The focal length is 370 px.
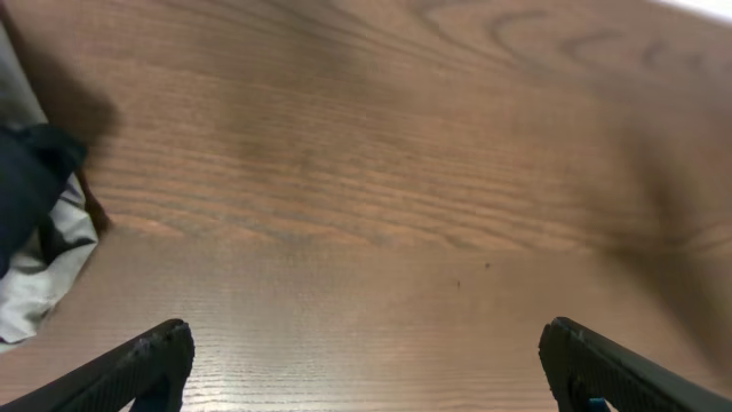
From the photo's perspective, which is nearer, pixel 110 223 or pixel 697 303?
pixel 110 223

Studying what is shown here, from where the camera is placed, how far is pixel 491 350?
1.243 ft

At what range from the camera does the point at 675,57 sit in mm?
505

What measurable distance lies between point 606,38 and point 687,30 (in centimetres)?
15.6

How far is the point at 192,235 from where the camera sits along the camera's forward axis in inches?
12.18

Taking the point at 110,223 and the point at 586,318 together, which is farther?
the point at 586,318

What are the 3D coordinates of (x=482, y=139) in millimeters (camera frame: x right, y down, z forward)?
(121, -73, 401)

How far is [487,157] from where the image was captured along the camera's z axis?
1.315 ft

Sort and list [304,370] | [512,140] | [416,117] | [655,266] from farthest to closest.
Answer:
[655,266] > [512,140] > [416,117] > [304,370]

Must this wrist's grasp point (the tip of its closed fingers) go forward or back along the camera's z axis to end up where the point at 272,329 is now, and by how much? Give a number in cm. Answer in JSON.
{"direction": "forward", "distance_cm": 22.5}

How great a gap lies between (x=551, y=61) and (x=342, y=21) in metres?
0.255

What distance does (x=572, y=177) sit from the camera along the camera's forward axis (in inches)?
16.99

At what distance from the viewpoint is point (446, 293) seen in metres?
0.371

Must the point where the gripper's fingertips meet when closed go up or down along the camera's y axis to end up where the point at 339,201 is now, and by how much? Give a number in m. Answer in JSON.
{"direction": "up", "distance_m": 0.038}

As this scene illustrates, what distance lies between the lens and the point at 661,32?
0.502 metres

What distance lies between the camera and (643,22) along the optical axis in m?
0.493

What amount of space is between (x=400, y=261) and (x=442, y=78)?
198 millimetres

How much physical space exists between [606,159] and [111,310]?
1.758ft

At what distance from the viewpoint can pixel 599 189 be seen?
1.450 ft

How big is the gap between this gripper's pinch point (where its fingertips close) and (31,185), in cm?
23.1

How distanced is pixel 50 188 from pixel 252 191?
0.451 ft

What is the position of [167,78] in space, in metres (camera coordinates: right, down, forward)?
(-0.173, -0.110, 0.316)

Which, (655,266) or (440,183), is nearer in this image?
(440,183)

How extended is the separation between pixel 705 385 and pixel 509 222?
0.341 metres

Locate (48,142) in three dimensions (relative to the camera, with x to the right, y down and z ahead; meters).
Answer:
(-0.189, -0.037, 0.216)

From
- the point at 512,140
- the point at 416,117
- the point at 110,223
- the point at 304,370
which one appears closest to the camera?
the point at 110,223

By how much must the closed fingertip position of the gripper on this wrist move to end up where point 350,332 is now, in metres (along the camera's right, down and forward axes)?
(-0.017, 0.082, 0.244)
